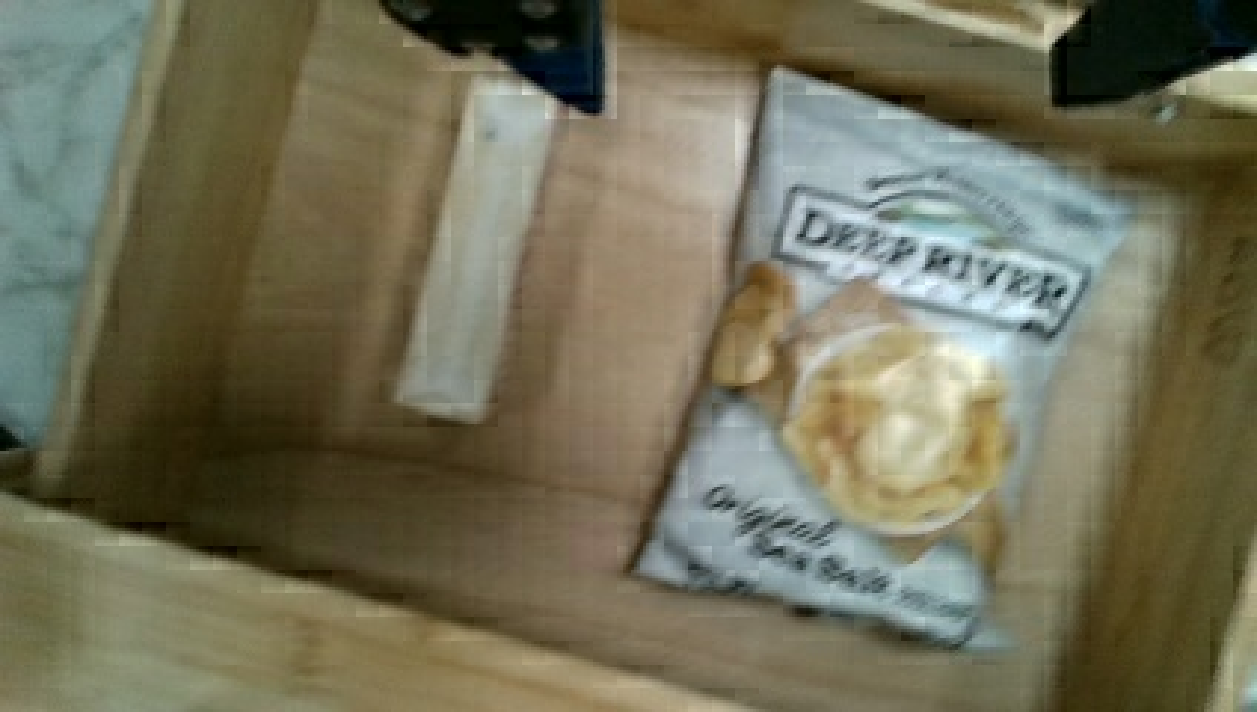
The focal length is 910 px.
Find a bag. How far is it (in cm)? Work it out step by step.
Pixel: (926, 247)
Endpoints: (822, 613), (953, 129)
Span in the image = sqrt((953 - 822)**2 + (613 - 129)**2) = 501 px
Real span ~ 17.2 cm
Distance from the camera = focal length * real span / span in the image = 910 * 17.2 / 501 = 31.2 cm
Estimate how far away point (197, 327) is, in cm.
31.7
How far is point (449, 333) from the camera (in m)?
0.314
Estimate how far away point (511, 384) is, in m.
0.346
